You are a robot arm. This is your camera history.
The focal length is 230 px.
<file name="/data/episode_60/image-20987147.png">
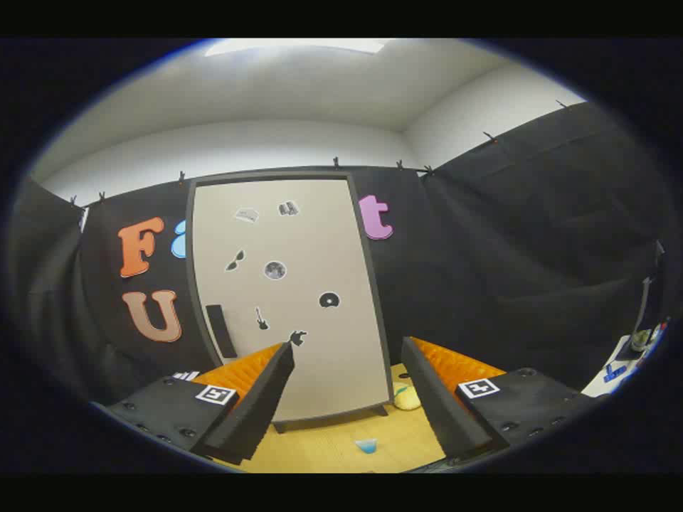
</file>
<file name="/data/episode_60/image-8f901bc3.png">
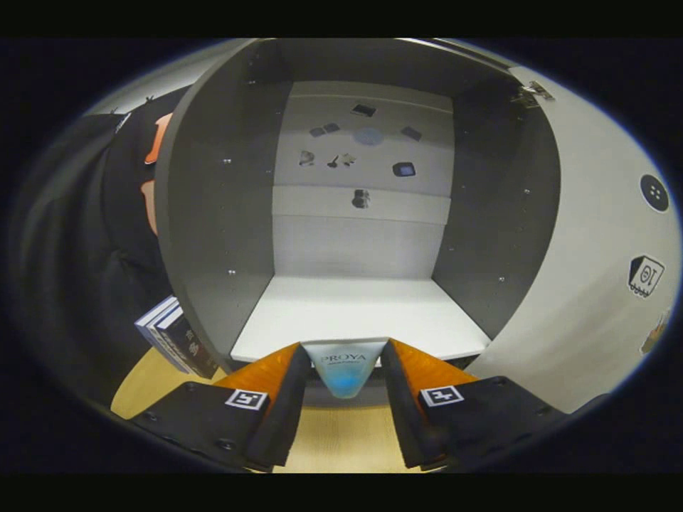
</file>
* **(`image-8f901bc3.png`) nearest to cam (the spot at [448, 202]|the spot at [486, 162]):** spot at [486, 162]
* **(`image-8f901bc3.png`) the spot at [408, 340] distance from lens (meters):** 0.328
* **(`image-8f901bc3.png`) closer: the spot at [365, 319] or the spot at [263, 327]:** spot at [263, 327]
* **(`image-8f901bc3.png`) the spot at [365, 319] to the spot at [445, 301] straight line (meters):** 0.186
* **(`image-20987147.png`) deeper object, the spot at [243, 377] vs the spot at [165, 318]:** spot at [165, 318]
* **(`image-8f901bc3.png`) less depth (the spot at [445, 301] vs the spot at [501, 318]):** spot at [501, 318]
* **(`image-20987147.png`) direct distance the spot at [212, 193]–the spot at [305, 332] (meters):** 0.409
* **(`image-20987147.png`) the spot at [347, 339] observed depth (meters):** 0.489
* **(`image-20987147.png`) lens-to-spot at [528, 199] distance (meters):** 0.724
